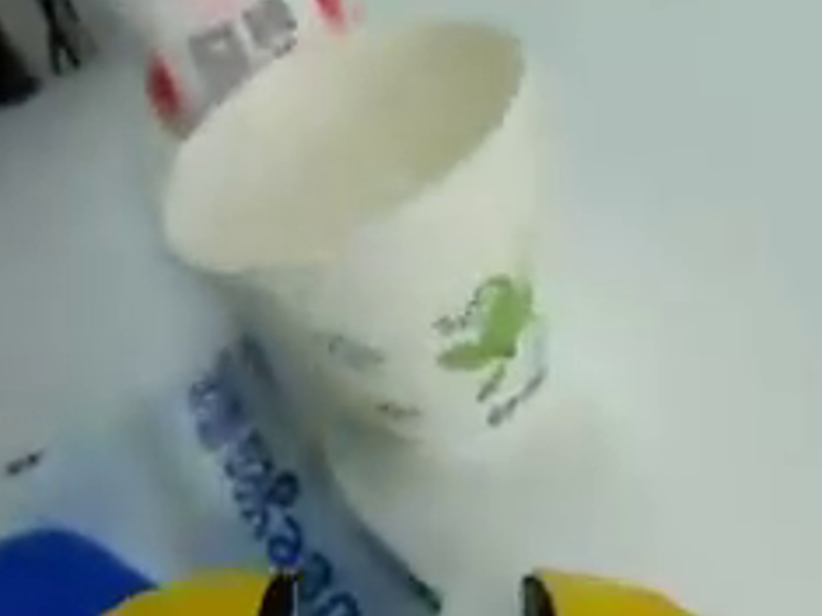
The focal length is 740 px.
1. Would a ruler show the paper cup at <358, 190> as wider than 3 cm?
yes
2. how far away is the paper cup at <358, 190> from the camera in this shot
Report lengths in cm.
12.0 cm
